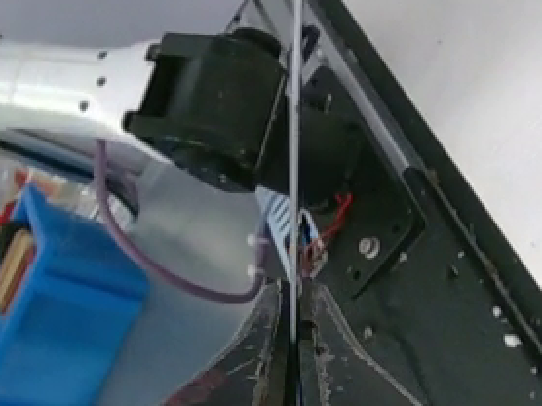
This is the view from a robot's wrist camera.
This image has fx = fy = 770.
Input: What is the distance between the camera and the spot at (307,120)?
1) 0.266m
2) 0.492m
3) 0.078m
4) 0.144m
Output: 2
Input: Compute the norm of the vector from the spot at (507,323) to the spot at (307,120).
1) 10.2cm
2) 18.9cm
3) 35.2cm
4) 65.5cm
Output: 2
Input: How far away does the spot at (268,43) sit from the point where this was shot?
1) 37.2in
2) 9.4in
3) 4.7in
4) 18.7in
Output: 4
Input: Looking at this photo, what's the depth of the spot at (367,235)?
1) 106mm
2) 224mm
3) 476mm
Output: 3
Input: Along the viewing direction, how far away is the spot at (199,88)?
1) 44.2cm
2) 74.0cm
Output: 1
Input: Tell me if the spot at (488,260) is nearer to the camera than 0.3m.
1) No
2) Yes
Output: 1
